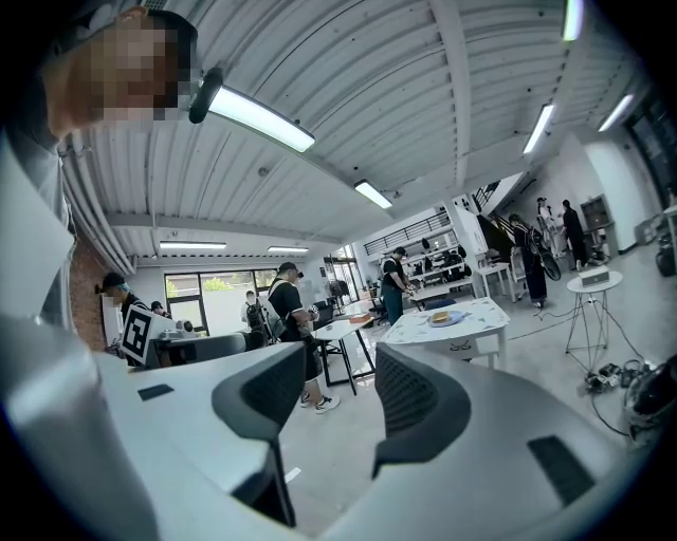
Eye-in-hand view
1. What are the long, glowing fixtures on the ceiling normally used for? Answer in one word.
Lighting
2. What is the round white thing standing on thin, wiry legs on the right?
A small round table
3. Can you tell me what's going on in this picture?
Through a wide fisheye view past two dark gripper jaws, several people are standing and working around tables in a bright white workshop-like room.
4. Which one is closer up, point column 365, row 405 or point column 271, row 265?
Point column 365, row 405.
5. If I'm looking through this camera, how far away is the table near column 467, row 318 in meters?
0.83 meters.
